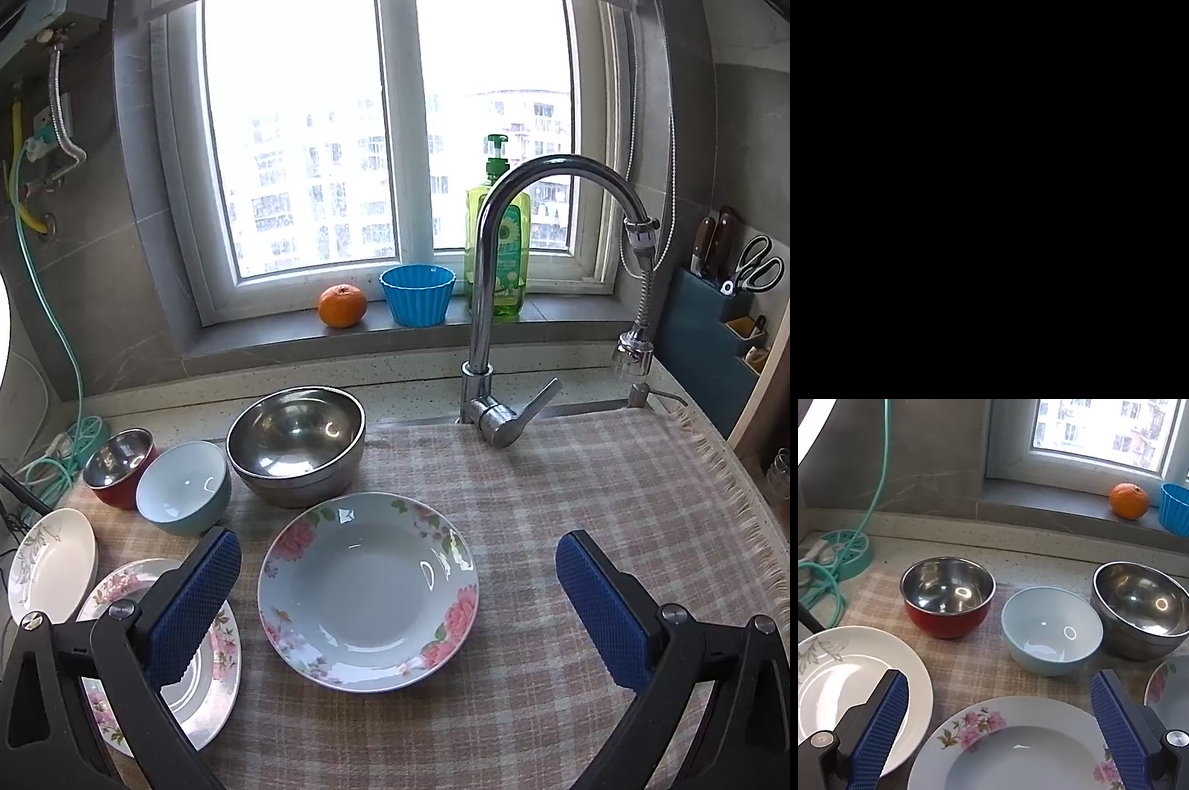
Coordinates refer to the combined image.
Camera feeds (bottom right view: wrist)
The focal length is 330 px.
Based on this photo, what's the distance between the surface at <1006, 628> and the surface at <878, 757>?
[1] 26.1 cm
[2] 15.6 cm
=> [1] 26.1 cm
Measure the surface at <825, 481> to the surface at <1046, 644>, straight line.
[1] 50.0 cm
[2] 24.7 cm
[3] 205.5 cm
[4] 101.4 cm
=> [1] 50.0 cm
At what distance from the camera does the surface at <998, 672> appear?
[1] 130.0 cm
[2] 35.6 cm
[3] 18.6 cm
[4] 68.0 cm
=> [2] 35.6 cm
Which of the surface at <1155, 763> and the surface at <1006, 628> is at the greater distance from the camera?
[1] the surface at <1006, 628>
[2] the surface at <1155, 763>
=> [1] the surface at <1006, 628>
